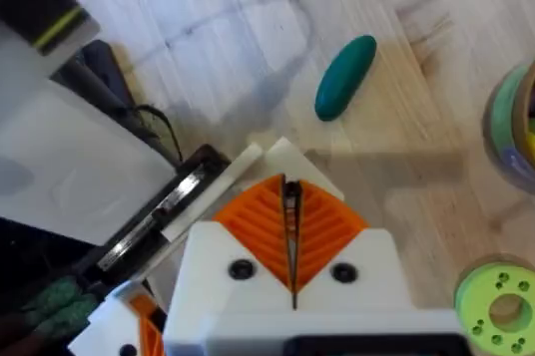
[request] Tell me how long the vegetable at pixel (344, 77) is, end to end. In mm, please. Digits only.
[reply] 89
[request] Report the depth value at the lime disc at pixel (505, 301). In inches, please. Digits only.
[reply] 14.1
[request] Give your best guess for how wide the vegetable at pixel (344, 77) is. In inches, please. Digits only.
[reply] 1.4
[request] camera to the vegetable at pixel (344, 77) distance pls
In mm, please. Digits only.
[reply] 341
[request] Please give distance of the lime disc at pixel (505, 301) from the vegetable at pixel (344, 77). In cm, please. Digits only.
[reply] 27.1
